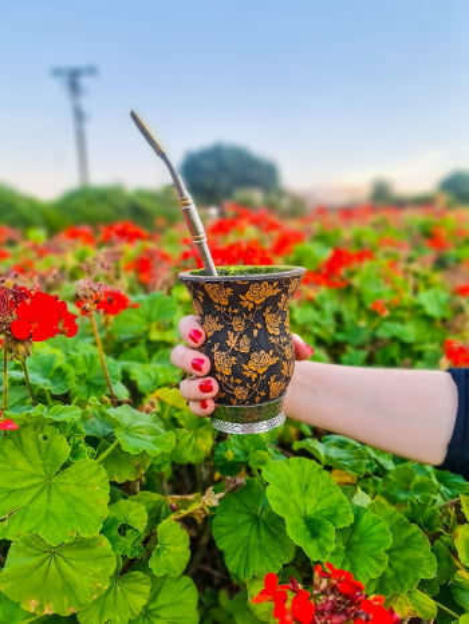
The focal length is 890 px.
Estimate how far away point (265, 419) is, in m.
0.632
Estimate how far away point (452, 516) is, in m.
0.710
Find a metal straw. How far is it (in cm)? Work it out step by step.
Position in the image: (181, 198)
Opposite edges: (134, 111), (217, 273)
Span in pixels = sqrt((217 - 134)**2 + (273 - 111)**2) = 182 px
Physical span ~ 12.6 cm
Depth = focal length * physical span / span in pixels = 890 * 12.6 / 182 = 61.6 cm
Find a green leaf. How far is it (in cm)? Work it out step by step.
Position in the image: (251, 533)
Opposite edges: (236, 492), (265, 572)
Span in pixels = sqrt((265 - 236)**2 + (572 - 492)**2) = 85 px
Physical span ~ 6.3 cm
Depth = focal length * physical span / span in pixels = 890 * 6.3 / 85 = 66.0 cm
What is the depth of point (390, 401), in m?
0.716
